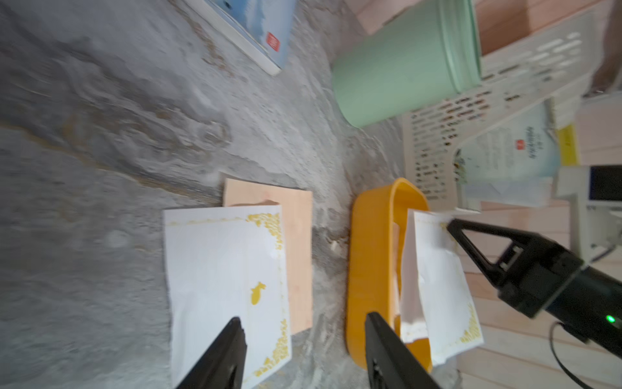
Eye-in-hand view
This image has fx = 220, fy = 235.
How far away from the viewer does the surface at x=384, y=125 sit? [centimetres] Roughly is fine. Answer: 41cm
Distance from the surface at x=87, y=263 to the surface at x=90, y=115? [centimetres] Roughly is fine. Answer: 8cm
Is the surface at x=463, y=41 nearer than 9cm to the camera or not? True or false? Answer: false
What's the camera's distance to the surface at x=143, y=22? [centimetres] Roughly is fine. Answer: 15cm
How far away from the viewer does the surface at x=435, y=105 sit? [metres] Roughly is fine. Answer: 0.44m
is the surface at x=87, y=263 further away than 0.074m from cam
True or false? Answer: true
